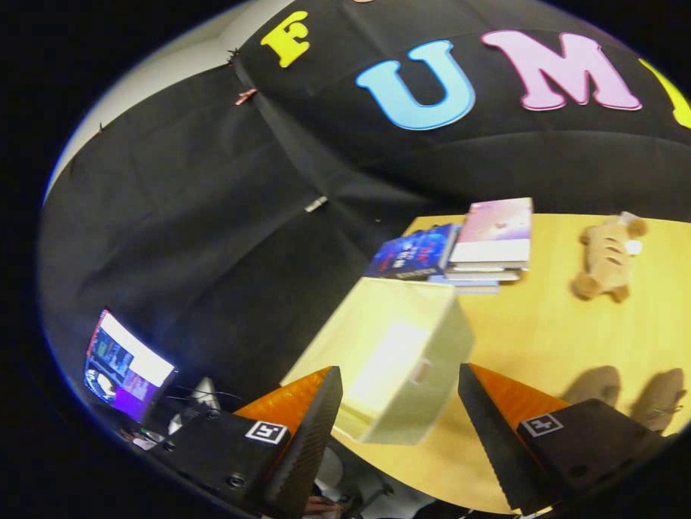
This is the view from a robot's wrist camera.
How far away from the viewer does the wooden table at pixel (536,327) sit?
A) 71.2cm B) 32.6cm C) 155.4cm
B)

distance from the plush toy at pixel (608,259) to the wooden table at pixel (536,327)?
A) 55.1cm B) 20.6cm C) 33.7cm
B)

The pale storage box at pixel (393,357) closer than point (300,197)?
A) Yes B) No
A)

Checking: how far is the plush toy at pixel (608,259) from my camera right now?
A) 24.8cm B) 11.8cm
A)

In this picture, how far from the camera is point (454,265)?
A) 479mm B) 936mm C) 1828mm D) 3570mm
A)

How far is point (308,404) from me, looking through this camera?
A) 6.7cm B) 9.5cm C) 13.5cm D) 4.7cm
B)

